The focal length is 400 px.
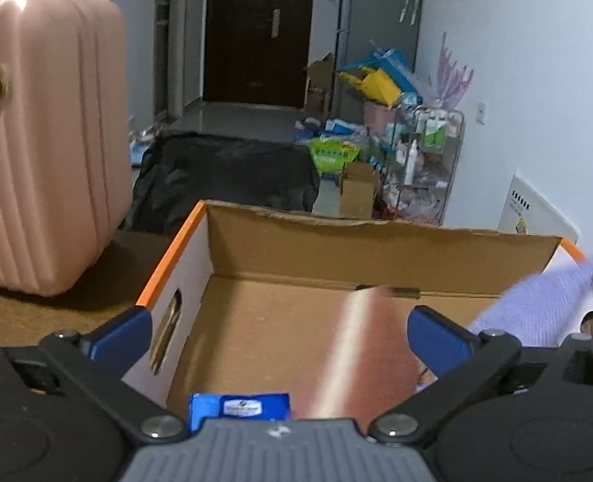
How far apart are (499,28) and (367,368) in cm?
159.5

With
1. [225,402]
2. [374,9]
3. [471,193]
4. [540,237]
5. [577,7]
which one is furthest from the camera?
[374,9]

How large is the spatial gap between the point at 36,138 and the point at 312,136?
2743 mm

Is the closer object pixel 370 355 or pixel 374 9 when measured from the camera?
pixel 370 355

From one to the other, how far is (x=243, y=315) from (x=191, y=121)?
3829 mm

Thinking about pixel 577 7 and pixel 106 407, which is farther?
pixel 577 7

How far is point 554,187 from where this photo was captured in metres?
1.014

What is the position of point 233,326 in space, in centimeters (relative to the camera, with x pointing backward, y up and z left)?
(-29.7, -6.5, 4.7)

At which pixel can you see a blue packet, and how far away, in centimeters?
(240, 408), 20.1 centimeters

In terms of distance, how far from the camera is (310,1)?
3880mm

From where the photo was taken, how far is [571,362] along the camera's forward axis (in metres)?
0.079

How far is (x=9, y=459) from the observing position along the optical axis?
4.3 centimetres

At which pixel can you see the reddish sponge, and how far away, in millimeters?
[369, 352], 290 millimeters

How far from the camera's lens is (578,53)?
2.758 ft

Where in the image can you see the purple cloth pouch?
[536, 303]

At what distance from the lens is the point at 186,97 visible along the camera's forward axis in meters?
4.072

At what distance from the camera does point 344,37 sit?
2.492 metres

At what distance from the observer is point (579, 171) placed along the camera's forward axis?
89.1 cm

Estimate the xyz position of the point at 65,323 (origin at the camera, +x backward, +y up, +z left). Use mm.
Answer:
(-272, -68, 178)

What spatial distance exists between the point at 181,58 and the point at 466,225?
3.087 m
